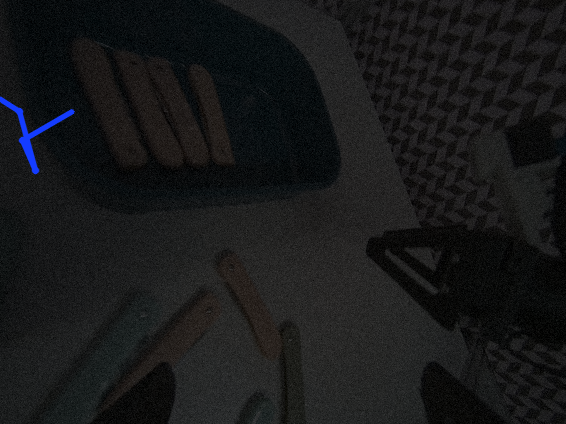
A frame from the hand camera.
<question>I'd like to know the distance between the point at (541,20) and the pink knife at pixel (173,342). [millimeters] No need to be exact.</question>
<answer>approx. 665 mm</answer>
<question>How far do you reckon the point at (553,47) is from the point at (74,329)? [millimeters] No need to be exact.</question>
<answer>approx. 695 mm</answer>
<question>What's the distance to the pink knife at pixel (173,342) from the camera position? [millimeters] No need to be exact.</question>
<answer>approx. 184 mm</answer>
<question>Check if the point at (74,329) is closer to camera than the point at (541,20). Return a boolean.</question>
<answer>true</answer>
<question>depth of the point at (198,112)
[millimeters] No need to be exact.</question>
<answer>approx. 269 mm</answer>
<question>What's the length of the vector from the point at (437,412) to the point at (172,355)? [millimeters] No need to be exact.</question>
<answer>approx. 172 mm</answer>
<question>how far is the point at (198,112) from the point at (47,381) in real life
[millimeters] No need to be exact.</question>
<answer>approx. 231 mm</answer>
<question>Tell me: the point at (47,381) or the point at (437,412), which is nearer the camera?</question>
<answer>the point at (437,412)</answer>
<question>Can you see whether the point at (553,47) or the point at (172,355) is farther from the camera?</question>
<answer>the point at (553,47)</answer>
